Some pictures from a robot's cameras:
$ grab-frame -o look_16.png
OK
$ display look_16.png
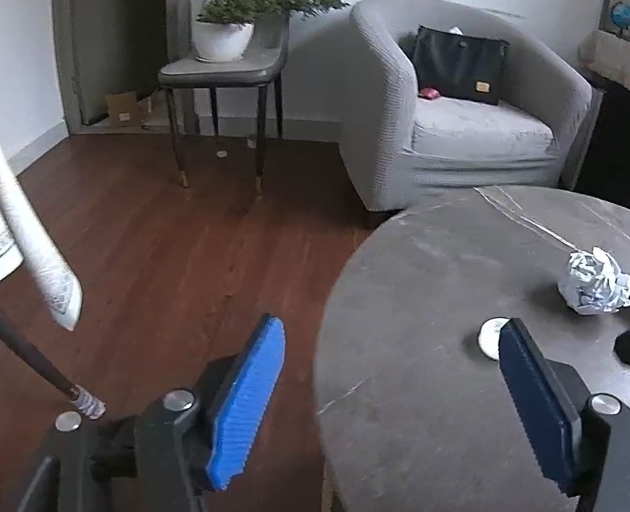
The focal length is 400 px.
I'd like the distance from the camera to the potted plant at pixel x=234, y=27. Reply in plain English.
116.1 centimetres or so.
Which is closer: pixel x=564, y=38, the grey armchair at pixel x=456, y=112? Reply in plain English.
The grey armchair at pixel x=456, y=112 is in front.
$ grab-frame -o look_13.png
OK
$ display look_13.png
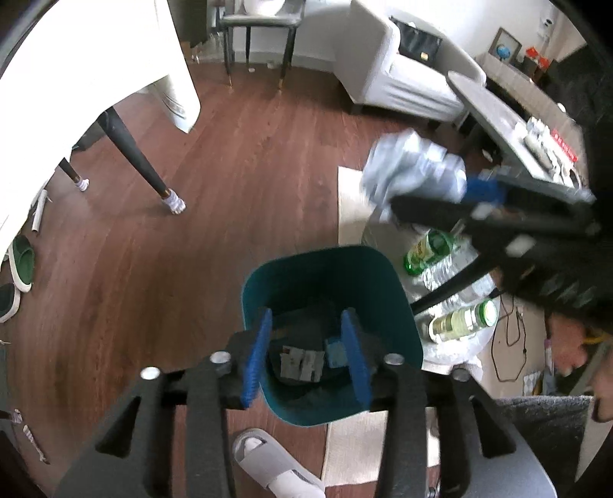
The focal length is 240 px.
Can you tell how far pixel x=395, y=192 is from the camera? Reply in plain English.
Approximately 10.3 centimetres.
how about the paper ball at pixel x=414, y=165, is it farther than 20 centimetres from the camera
No.
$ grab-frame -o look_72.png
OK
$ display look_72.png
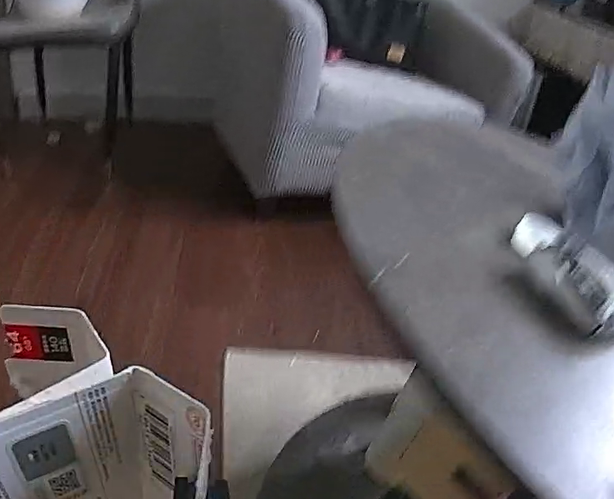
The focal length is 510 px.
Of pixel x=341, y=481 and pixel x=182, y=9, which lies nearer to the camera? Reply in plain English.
Pixel x=341, y=481.
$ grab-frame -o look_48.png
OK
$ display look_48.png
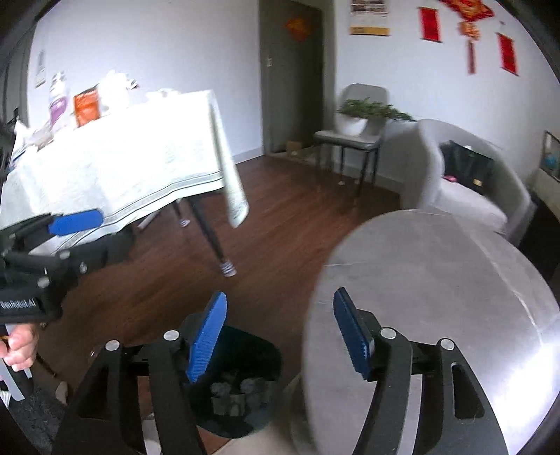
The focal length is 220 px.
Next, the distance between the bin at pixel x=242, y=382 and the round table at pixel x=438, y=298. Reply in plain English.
My estimate is 55.8 centimetres.
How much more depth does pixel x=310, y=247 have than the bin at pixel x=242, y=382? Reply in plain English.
53.8 centimetres, approximately.
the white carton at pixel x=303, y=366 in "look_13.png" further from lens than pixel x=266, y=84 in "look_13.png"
No.
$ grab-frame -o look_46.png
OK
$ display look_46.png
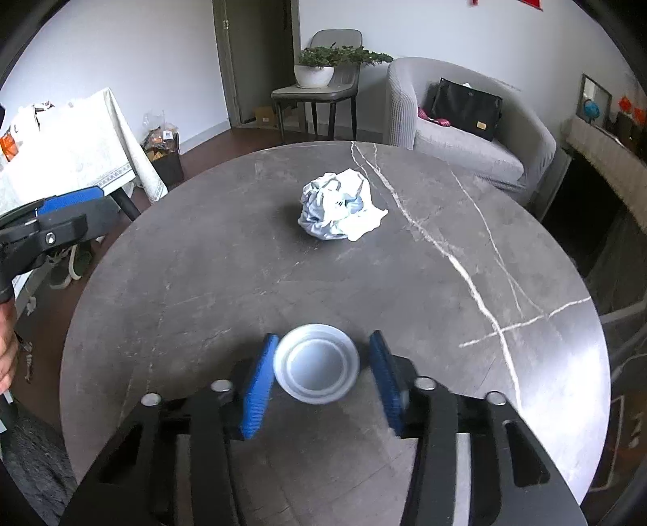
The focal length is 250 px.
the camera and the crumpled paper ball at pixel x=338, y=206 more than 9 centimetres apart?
Yes.
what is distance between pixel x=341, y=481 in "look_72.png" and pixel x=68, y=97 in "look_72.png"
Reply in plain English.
About 157.8 centimetres.
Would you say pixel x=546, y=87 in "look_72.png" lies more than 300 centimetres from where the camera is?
No.
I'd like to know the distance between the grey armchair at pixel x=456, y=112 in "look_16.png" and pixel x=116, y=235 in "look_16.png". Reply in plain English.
Close to 112.9 centimetres.
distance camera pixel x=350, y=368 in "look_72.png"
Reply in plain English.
Looks like 89.7 centimetres.
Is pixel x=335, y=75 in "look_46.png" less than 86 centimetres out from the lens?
No.
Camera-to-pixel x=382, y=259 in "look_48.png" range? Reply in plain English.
About 23.3 centimetres from the camera.
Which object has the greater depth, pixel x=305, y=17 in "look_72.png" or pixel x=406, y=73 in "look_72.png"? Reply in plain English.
It's pixel x=406, y=73 in "look_72.png".
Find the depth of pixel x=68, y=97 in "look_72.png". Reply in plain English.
160.3 centimetres.
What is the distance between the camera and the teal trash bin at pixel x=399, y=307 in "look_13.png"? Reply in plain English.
Somewhere near 32.6 centimetres.
